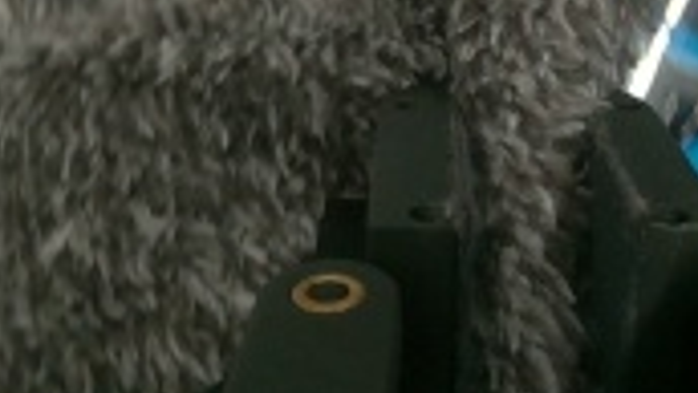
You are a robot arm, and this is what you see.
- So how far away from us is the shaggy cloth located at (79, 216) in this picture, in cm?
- 11.1 cm.
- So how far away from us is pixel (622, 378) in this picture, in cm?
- 7.7 cm.
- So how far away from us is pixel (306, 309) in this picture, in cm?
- 7.1 cm.
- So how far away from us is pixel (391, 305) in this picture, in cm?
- 7.0 cm.
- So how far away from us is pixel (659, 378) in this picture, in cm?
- 7.6 cm.
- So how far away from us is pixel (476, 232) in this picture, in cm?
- 8.9 cm.
